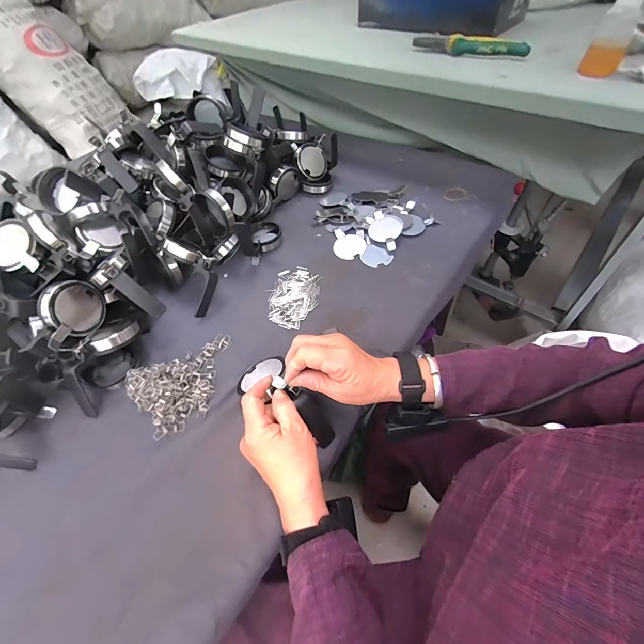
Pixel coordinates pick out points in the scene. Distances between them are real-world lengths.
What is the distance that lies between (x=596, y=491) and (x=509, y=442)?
13.7 cm

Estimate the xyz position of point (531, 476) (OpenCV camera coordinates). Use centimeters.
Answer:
(16.6, 12.3, 26.2)

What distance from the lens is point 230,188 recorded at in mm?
570

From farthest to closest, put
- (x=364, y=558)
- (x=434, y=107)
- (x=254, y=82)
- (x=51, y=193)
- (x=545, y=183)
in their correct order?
(x=254, y=82), (x=545, y=183), (x=434, y=107), (x=51, y=193), (x=364, y=558)

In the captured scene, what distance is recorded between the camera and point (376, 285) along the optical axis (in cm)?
51.4

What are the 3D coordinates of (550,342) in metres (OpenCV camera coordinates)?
(0.362, 0.032, 0.525)

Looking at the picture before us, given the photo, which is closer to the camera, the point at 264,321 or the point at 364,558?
the point at 364,558

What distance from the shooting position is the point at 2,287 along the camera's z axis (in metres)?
0.41

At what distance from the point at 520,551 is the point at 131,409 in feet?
1.39

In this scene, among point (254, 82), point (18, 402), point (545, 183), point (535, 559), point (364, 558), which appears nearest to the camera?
point (535, 559)

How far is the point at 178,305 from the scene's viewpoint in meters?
0.51

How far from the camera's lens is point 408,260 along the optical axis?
21.39 inches

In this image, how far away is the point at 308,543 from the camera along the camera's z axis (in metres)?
0.27

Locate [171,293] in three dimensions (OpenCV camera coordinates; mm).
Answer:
(-240, -46, 521)

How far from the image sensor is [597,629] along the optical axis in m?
0.16

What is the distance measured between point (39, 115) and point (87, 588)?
2.19 m

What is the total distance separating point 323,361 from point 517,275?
3.027 feet

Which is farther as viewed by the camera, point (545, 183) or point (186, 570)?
point (545, 183)

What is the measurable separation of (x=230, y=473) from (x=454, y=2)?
1.00m

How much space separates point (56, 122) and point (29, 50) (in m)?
0.28

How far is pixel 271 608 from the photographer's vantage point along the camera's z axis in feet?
1.11

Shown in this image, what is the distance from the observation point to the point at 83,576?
304 mm

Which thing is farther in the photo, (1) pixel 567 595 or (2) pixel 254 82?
(2) pixel 254 82
